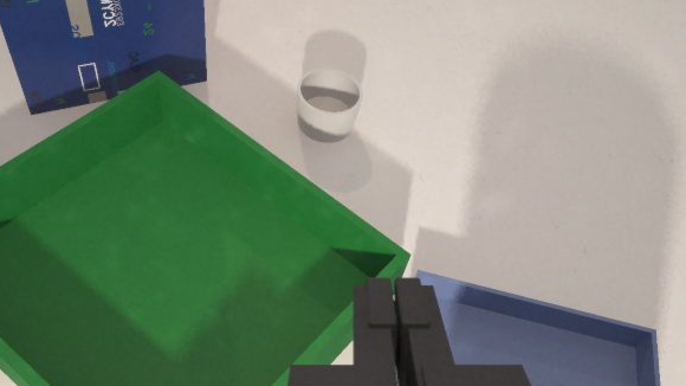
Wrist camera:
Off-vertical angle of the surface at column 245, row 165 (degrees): 0°
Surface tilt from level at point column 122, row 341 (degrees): 0°
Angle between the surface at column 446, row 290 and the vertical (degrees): 0°
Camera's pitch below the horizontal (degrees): 51°
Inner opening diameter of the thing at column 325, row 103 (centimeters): 3 cm
